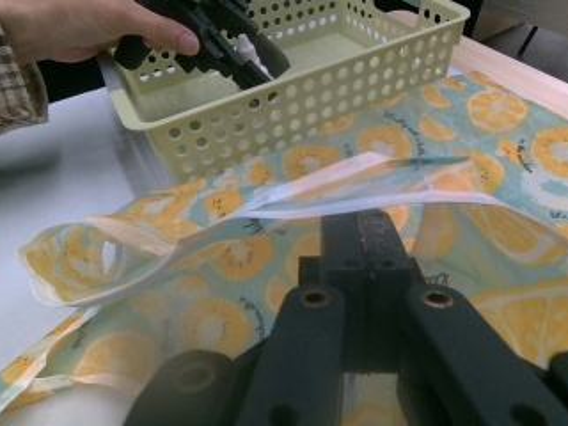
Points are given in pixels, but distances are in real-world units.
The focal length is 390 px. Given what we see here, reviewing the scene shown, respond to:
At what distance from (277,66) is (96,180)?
0.633 ft

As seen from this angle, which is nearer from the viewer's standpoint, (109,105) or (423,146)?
(423,146)

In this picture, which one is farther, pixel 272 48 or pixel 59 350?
pixel 272 48

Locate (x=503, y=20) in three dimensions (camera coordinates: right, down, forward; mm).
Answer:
(1052, -925, 1755)

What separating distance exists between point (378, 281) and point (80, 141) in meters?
0.399

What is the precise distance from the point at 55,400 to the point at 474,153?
0.327m

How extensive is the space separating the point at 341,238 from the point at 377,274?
19 mm

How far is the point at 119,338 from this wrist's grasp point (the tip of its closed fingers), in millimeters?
187

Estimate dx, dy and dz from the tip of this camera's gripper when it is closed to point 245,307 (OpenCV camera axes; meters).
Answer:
(-0.042, 0.050, 0.130)

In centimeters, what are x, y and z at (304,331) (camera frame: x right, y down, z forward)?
(0.3, 1.9, 6.3)

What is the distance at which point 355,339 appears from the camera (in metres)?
0.081

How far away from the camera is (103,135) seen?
40.1cm

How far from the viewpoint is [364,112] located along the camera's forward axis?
0.331 m

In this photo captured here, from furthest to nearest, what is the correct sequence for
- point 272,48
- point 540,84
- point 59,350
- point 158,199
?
point 540,84
point 272,48
point 158,199
point 59,350

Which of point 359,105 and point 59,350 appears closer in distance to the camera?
point 59,350

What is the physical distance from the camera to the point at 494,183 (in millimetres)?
276

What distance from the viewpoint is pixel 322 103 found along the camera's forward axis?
1.003 feet

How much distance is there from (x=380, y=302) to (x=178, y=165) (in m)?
0.235

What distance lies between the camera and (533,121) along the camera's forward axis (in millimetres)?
299

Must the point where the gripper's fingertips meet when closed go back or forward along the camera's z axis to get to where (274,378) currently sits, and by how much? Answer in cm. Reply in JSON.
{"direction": "back", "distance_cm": 5.8}

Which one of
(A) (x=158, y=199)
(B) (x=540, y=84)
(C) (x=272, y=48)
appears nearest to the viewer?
(A) (x=158, y=199)

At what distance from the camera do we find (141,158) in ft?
1.202

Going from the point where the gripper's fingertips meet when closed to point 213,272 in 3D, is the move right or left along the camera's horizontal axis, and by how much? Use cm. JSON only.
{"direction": "left", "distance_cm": 6.3}

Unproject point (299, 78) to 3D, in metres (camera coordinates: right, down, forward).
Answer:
(0.012, -0.097, 0.280)

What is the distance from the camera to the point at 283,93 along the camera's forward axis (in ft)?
0.926

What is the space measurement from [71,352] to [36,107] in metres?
0.217

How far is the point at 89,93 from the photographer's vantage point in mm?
463
